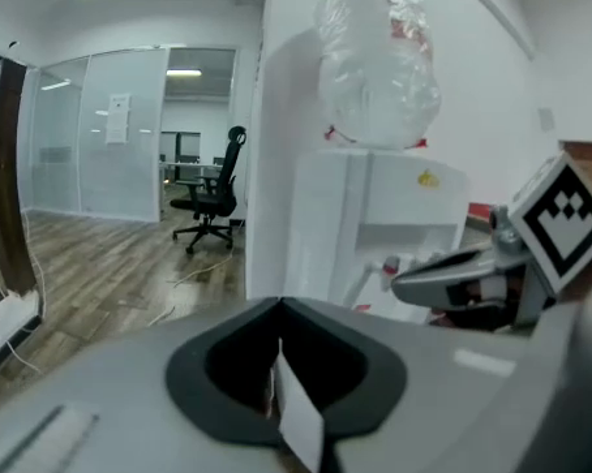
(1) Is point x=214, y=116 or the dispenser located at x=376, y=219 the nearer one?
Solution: The dispenser located at x=376, y=219 sits closer.
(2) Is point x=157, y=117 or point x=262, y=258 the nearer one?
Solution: Point x=262, y=258 sits closer.
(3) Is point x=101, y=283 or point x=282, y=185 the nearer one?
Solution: Point x=282, y=185 sits closer.
